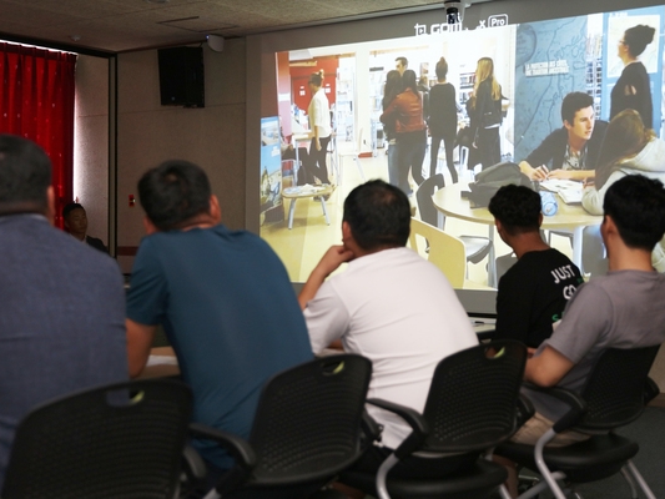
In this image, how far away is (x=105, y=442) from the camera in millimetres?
1526

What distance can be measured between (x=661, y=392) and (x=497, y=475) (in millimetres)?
3800

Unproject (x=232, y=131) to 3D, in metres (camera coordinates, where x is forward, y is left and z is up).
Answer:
(7.52, 0.89, 1.06)

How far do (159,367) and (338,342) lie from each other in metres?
0.70

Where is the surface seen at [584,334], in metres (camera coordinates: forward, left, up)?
(2.43, -0.73, -0.25)

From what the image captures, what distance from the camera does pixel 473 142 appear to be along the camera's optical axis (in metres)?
6.33

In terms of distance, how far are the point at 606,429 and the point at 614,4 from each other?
3.97 meters

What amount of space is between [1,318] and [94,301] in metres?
0.19

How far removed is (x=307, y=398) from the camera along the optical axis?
1938mm

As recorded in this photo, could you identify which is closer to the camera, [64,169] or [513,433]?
[513,433]

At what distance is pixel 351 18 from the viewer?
22.1ft

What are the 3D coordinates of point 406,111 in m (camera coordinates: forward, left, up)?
(6.62, -0.58, 1.09)

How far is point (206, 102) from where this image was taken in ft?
25.2

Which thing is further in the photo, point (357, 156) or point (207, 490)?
point (357, 156)

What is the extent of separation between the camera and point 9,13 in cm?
653

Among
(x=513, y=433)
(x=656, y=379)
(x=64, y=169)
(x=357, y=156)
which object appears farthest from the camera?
(x=64, y=169)

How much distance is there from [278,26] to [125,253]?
2768 mm

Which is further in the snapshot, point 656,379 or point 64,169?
point 64,169

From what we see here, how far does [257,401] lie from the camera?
1.97 m

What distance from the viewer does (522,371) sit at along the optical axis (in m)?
2.39

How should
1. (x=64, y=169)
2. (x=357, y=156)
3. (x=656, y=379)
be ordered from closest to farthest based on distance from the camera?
(x=656, y=379) < (x=357, y=156) < (x=64, y=169)

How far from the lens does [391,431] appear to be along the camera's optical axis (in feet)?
7.66

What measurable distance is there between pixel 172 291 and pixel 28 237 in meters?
0.45
